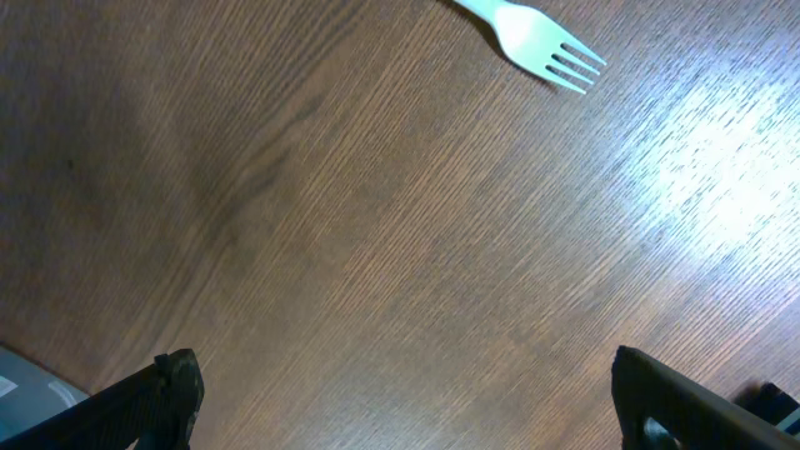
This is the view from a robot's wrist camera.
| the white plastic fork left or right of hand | right |
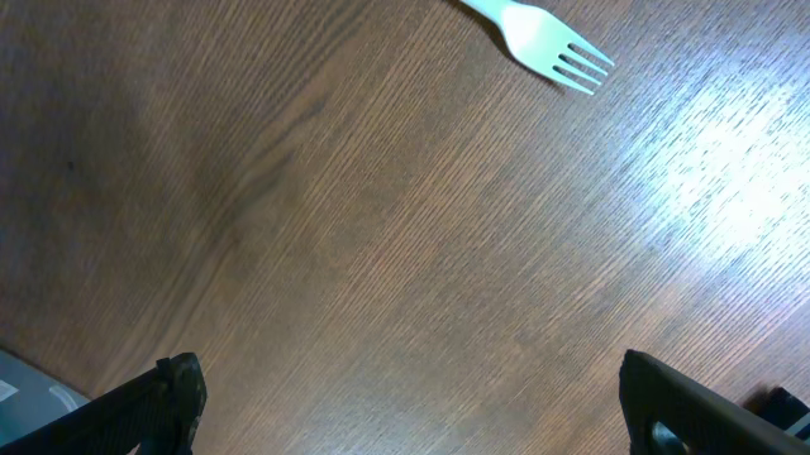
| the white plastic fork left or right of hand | right |
